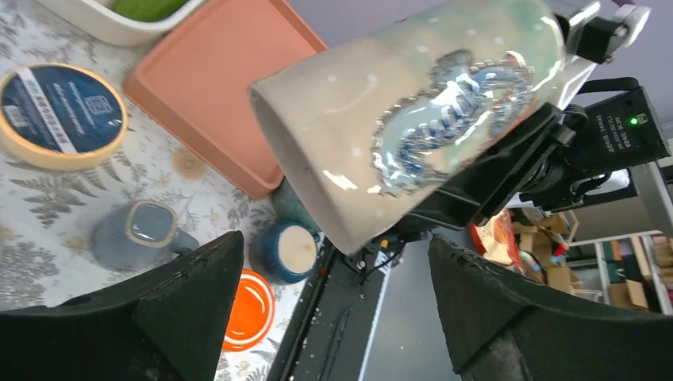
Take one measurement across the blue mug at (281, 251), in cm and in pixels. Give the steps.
True size ≈ 8.4 cm
Edge pixels: (257, 236), (311, 269)
Size in pixels = √((311 − 257)² + (269 − 236)²) = 63 px
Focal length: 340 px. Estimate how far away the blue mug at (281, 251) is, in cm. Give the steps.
Distance = focal length × true size / size in pixels = 340 × 8.4 / 63 = 45.3 cm
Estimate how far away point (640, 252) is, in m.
3.186
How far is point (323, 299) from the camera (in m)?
0.529
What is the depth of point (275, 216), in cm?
51.3
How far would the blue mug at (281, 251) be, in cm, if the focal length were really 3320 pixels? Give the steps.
Distance = focal length × true size / size in pixels = 3320 × 8.4 / 63 = 442.7 cm
